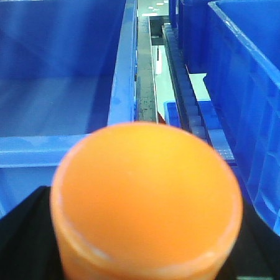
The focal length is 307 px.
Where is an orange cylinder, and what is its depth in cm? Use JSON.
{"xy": [145, 193], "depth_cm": 7.3}
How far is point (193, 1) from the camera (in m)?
0.588
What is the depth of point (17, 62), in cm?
63.6
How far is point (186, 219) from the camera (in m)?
0.068
